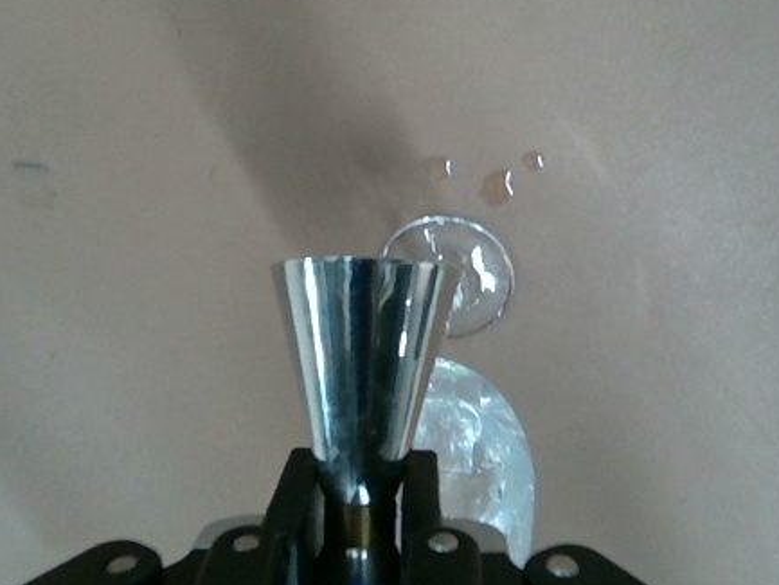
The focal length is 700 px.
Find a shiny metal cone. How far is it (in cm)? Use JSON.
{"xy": [366, 317], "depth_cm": 13.4}
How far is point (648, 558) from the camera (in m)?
0.428
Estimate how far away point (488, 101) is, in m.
0.315
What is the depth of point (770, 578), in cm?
42.4
